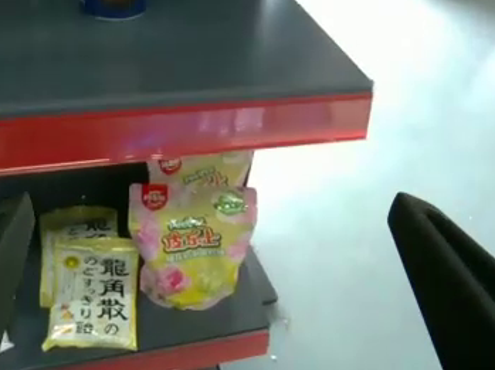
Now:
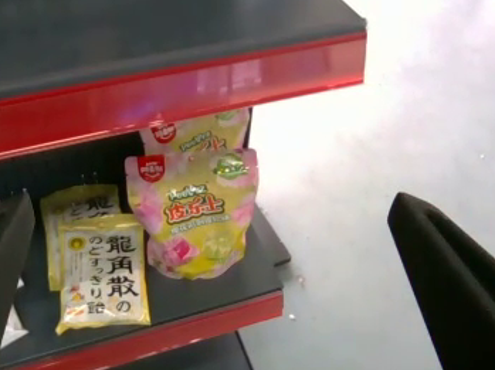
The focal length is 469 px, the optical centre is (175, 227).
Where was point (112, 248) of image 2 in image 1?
[106, 271]
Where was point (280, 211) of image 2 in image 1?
[271, 252]
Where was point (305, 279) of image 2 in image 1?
[290, 321]
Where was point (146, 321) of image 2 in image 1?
[133, 346]
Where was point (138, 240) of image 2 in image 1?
[132, 265]
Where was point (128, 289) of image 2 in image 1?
[118, 313]
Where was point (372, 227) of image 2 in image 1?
[360, 275]
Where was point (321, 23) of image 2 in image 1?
[330, 81]
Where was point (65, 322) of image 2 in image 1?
[52, 339]
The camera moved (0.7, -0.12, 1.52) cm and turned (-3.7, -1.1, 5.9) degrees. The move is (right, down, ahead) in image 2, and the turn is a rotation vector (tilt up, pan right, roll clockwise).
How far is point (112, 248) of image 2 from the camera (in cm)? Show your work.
In image 1: (106, 271)
Lens distortion: small
Corrected for the turn = (106, 271) rotated by (3.7, 1.1, -5.9) degrees = (119, 247)
Parallax in x = 119 - 112 = 7 px, too small to triangulate
Estimated depth ≈ 72.7 cm
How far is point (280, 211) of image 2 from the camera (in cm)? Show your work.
In image 1: (271, 252)
Lens distortion: small
Corrected for the turn = (271, 252) rotated by (3.7, 1.1, -5.9) degrees = (281, 211)
Parallax in x = 281 - 280 = 1 px, too small to triangulate
Estimated depth ≈ 149.4 cm
